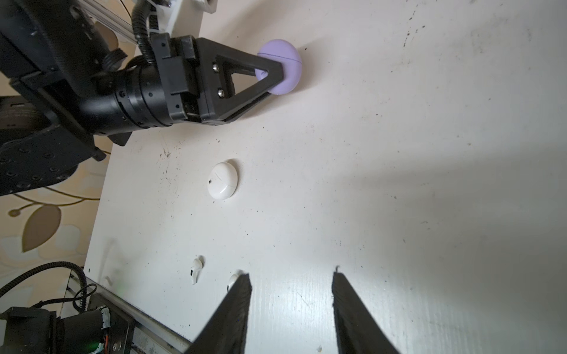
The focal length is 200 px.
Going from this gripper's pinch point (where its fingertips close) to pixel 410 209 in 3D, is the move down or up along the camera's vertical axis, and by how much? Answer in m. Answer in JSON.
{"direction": "up", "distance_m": 0.023}

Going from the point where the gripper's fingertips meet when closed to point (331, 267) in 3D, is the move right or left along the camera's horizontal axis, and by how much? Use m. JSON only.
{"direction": "right", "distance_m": 0.041}

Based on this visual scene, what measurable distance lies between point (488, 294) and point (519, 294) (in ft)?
0.047

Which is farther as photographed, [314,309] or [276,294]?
[276,294]

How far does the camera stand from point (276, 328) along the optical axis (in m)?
0.206

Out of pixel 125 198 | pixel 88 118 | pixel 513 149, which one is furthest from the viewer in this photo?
pixel 125 198

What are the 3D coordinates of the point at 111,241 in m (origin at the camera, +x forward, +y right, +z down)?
(0.455, -0.404, 0.146)

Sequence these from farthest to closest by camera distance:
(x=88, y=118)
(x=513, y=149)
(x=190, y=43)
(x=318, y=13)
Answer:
(x=318, y=13) → (x=88, y=118) → (x=190, y=43) → (x=513, y=149)

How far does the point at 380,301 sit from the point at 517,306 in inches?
3.17

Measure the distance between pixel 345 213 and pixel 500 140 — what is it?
0.408ft

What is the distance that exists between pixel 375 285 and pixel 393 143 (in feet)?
0.385

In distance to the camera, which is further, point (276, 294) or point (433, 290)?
point (276, 294)

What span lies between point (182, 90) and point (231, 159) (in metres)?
0.124

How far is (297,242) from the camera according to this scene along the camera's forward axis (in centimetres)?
21.2

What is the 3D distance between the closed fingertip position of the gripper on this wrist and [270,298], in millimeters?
144

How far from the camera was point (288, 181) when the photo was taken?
0.765 ft

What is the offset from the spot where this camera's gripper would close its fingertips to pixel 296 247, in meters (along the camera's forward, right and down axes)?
(0.116, 0.009, 0.023)

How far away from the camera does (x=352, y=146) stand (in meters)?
0.201

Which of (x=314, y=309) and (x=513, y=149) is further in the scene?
(x=314, y=309)

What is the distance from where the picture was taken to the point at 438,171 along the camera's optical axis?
160 mm

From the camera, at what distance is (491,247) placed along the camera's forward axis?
136mm

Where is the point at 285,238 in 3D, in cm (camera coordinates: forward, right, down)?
(22.1, -0.3, 6.8)

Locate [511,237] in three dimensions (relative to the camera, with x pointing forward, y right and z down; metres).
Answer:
(0.132, 0.149, 0.040)

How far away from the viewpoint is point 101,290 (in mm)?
437

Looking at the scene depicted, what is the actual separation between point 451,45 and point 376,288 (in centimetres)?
20.7

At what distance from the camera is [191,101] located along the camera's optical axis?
0.196m

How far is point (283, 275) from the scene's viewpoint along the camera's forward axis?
0.698 feet
